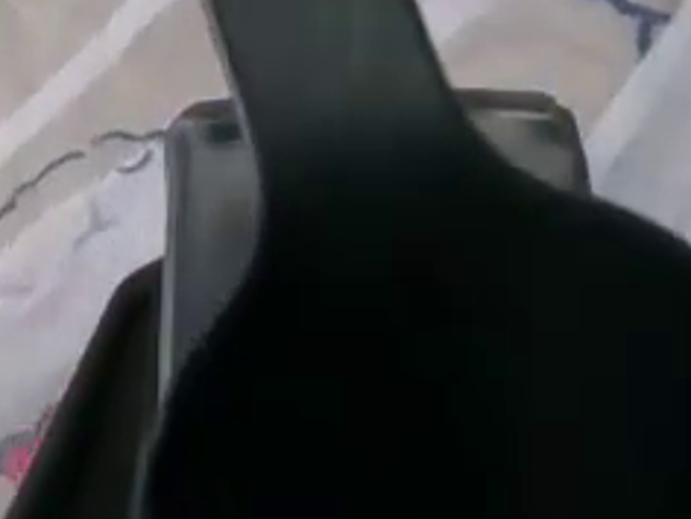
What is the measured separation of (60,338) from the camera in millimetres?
212

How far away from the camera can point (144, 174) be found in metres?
0.214

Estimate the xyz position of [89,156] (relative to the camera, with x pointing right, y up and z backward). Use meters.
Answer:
(-0.060, 0.024, -0.221)

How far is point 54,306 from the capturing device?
214 millimetres

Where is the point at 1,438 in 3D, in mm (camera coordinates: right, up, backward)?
(-76, -39, -202)

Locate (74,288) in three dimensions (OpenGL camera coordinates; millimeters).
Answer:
(-62, -7, -215)

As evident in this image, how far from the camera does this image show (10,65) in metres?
0.233

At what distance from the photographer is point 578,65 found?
211mm

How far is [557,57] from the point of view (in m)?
0.213

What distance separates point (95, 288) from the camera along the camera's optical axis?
0.701 ft

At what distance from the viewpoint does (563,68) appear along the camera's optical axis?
21.2cm

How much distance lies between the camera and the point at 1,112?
0.759 ft
